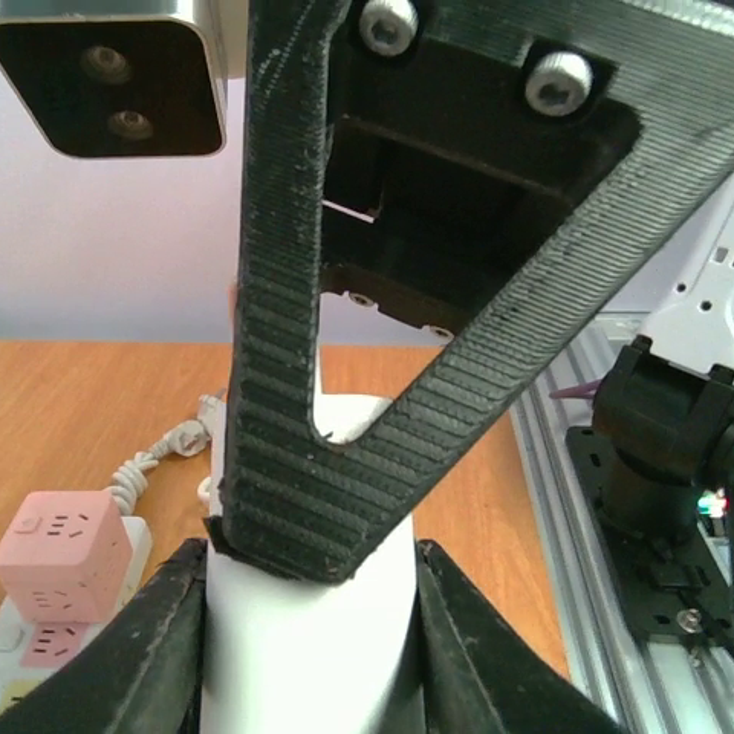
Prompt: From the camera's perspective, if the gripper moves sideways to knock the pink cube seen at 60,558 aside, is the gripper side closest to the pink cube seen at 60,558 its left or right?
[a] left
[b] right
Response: a

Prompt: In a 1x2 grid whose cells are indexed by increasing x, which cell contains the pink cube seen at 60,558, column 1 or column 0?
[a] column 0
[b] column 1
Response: a

